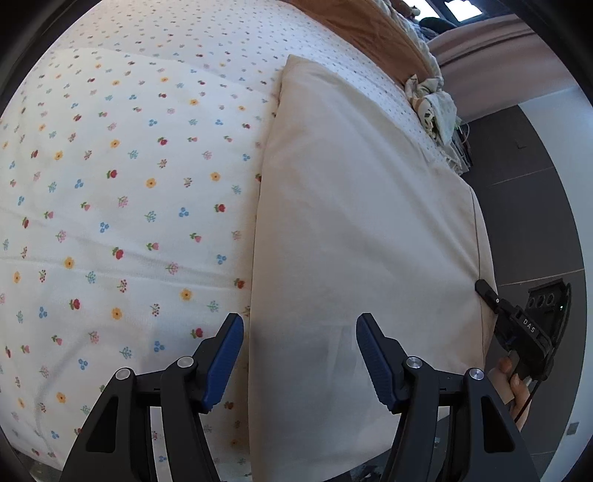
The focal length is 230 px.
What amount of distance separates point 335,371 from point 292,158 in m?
0.147

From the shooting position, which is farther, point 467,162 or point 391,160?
point 467,162

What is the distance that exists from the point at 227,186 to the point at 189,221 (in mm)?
38

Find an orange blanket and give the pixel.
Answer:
(355, 22)

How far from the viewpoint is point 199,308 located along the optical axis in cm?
12.2

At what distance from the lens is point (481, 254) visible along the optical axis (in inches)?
9.26

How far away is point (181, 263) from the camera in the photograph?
0.120 metres

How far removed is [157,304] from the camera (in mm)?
107

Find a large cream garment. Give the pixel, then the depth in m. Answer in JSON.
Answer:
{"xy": [352, 222], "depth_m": 0.159}

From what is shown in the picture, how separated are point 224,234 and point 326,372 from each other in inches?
4.22

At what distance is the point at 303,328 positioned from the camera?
0.127 meters

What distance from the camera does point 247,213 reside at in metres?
0.153

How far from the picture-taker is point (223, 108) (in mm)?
152

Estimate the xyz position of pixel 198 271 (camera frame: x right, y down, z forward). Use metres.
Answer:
(-0.058, 0.008, 0.126)

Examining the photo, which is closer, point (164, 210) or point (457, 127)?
point (164, 210)

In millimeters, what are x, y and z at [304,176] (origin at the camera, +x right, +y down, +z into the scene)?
(4, -56, 151)

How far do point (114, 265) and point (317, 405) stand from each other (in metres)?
0.143

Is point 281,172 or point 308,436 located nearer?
point 308,436

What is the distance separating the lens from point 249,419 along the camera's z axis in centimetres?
11.2

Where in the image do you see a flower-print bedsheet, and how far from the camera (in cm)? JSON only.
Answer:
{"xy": [129, 185], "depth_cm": 10.6}
